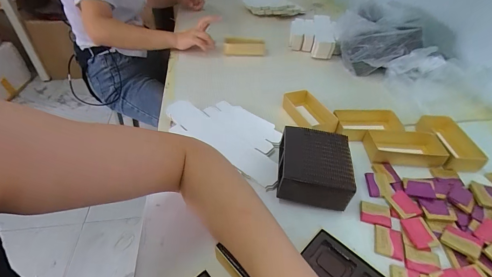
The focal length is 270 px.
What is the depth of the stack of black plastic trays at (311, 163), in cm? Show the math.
Endpoints: (317, 130), (317, 207)
Physical size ~ 11.4 cm
Apparent size = 207 - 130 = 77 px
Depth = focal length * physical size / apparent size = 270 * 11.4 / 77 = 40.0 cm
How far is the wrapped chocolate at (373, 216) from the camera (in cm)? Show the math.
Endpoints: (360, 210), (391, 217)
Physical size ~ 4.4 cm
Apparent size = sqrt((391 - 360)**2 + (217 - 210)**2) = 32 px
Depth = focal length * physical size / apparent size = 270 * 4.4 / 32 = 37.1 cm
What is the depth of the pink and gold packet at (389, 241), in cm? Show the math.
Endpoints: (375, 225), (403, 261)
Physical size ~ 5.8 cm
Apparent size = sqrt((403 - 375)**2 + (261 - 225)**2) = 46 px
Depth = focal length * physical size / apparent size = 270 * 5.8 / 46 = 34.0 cm
